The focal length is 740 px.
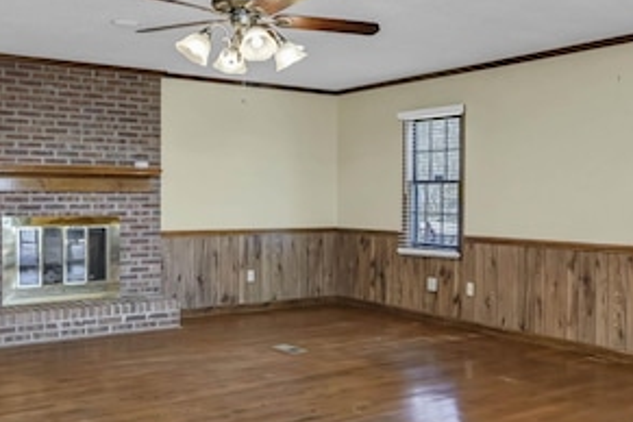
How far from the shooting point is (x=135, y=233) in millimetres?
7271

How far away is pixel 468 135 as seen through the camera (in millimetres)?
6929

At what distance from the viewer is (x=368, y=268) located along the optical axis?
8.19 m

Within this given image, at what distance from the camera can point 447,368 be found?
5.34 metres

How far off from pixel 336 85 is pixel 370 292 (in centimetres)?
232

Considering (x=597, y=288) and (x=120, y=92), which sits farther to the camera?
(x=120, y=92)

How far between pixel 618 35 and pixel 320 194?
3.98 m

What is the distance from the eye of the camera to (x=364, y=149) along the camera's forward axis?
8.28 m

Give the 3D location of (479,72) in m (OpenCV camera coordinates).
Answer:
(1.52, -1.28, 6.81)

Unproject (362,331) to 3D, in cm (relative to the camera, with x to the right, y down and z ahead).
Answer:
(43, 111, 679)

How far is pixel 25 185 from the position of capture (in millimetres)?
6667

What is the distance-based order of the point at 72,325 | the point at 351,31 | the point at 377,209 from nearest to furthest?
the point at 351,31, the point at 72,325, the point at 377,209

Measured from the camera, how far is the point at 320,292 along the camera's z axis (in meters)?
8.53

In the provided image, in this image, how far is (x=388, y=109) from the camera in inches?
312

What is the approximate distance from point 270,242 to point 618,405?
14.9 feet

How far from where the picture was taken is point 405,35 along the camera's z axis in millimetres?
5635

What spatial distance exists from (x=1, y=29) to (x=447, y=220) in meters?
4.25

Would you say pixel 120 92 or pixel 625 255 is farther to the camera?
pixel 120 92

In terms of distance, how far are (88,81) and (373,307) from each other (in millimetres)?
3727

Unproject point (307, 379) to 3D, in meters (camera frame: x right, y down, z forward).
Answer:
(-0.05, 1.15, 5.05)

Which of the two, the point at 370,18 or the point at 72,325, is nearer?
the point at 370,18

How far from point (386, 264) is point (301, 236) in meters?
1.08

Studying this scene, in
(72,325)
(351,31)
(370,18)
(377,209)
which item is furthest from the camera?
(377,209)
